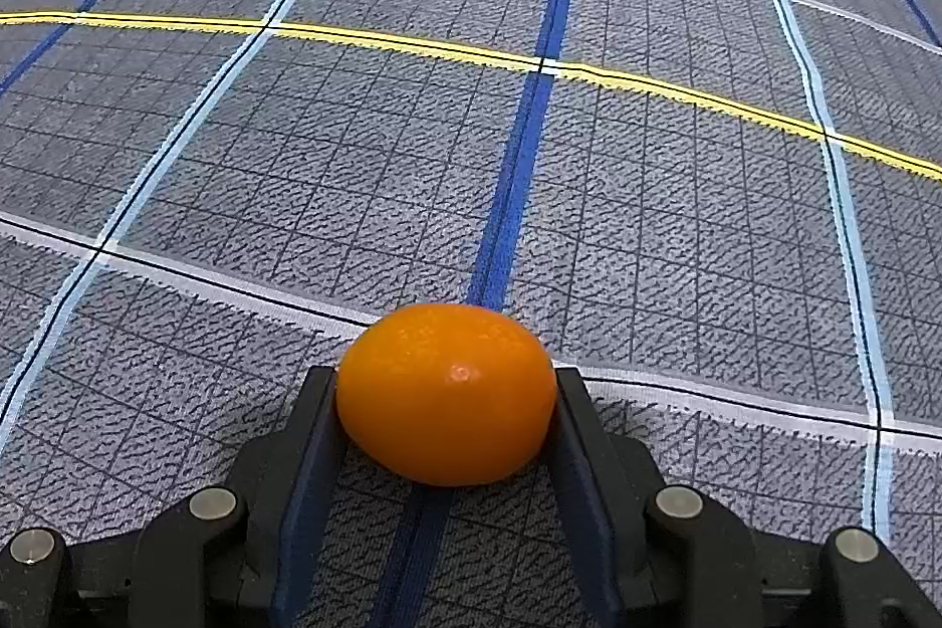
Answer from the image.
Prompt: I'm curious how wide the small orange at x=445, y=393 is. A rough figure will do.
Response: roughly 4 centimeters

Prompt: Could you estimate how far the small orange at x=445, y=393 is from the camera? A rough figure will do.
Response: roughly 10 centimeters

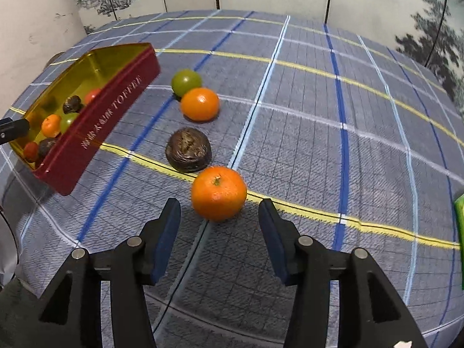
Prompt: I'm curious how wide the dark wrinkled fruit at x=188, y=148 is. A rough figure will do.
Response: roughly 4 centimeters

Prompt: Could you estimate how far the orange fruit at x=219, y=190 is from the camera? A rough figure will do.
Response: roughly 13 centimeters

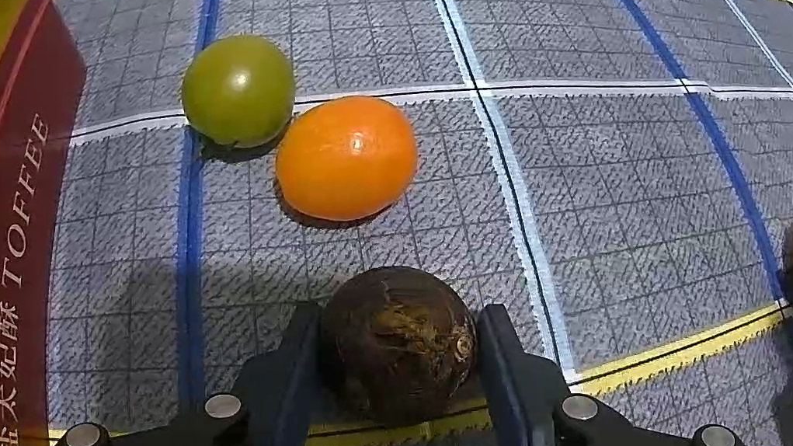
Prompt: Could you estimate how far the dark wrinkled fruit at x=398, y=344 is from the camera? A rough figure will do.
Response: roughly 10 centimeters

